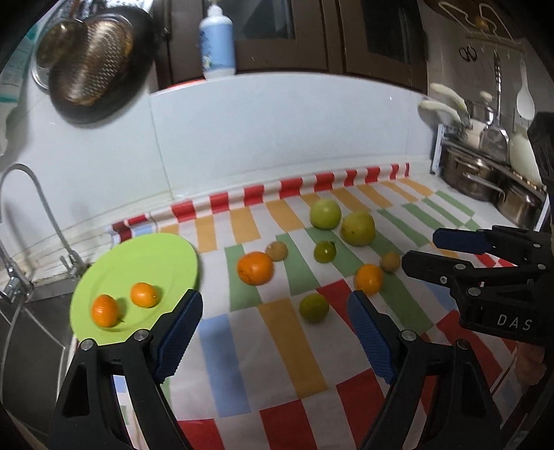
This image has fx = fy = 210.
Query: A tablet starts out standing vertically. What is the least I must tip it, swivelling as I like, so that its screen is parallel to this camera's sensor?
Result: 34°.
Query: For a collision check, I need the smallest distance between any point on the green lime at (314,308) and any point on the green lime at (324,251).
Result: 6.5 cm.
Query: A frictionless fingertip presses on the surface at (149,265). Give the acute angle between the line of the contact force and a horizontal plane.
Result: 86°.
